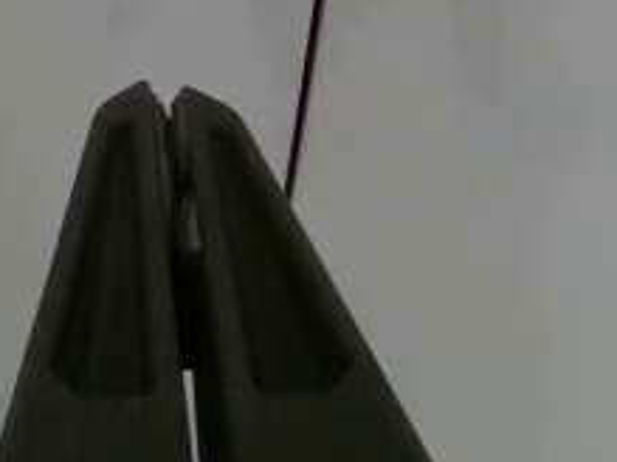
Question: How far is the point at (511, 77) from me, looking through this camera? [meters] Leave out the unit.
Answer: 0.419

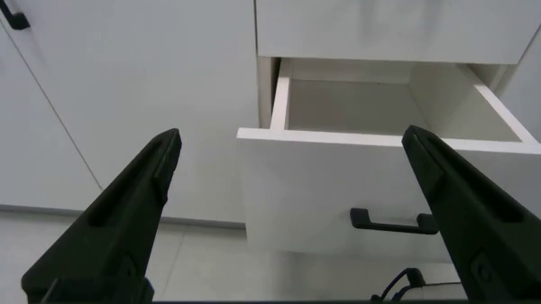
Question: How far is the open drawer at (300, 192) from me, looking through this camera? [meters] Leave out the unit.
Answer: 0.353

